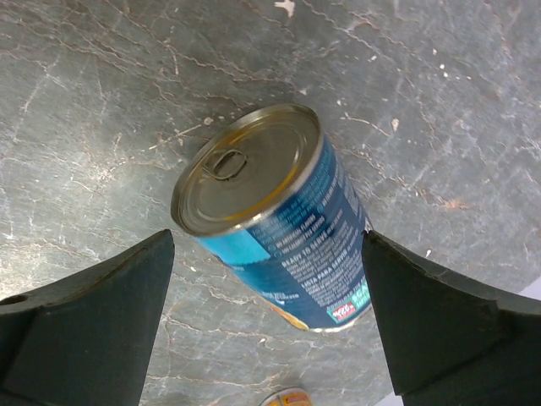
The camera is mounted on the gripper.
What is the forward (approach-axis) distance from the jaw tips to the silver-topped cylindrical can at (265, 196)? 0.6 cm
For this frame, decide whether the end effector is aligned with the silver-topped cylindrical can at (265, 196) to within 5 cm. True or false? true
